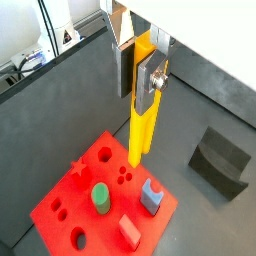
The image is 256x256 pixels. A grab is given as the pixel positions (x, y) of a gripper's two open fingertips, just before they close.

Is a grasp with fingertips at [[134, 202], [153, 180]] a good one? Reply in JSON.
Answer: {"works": true}

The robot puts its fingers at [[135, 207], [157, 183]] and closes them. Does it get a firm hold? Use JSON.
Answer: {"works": true}

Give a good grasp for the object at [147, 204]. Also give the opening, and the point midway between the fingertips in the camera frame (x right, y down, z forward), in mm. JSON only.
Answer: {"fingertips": [[144, 210], [155, 190]], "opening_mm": 41, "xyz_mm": [52, 112, 326]}

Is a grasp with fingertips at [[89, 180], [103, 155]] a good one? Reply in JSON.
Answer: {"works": false, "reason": "finger_hits_object"}

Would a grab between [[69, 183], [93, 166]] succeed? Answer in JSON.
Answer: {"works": true}

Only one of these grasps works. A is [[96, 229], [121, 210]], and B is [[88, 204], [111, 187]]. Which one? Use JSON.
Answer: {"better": "B", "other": "slips"}

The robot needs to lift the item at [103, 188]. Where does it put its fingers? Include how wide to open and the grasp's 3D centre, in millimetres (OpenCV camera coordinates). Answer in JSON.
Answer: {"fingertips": [[89, 208], [114, 193]], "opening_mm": 55, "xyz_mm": [-48, 113, 327]}

